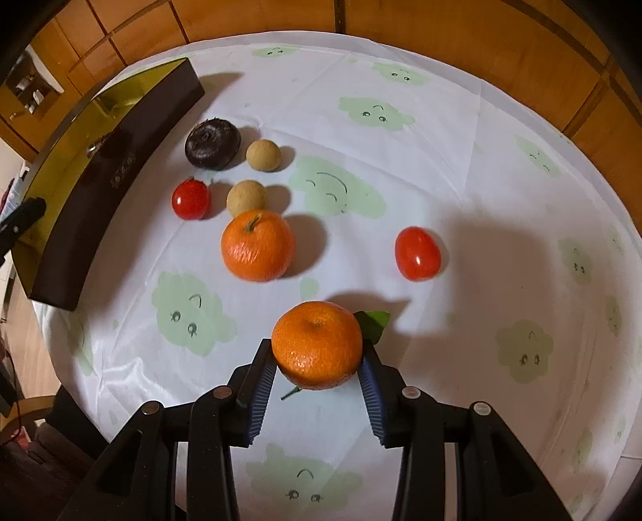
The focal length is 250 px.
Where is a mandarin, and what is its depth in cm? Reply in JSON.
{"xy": [317, 346], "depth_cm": 9.6}
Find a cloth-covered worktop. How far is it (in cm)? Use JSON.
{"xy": [462, 168], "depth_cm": 15.8}
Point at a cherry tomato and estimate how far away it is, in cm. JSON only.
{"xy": [191, 199], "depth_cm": 13.9}
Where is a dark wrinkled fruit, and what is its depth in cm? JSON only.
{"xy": [213, 143], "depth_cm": 14.9}
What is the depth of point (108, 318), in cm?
14.0
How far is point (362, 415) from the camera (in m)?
0.120
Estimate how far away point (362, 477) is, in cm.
10.8
